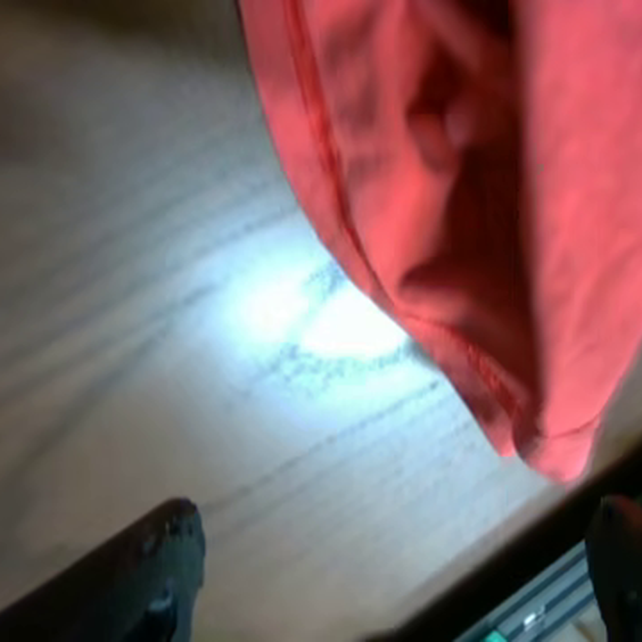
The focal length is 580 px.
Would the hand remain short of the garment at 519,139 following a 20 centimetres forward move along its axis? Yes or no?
no
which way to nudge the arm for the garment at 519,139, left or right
For the garment at 519,139, it's right.
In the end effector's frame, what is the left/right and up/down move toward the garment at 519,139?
The gripper should go 3.0 centimetres to the right and 5.0 centimetres up.
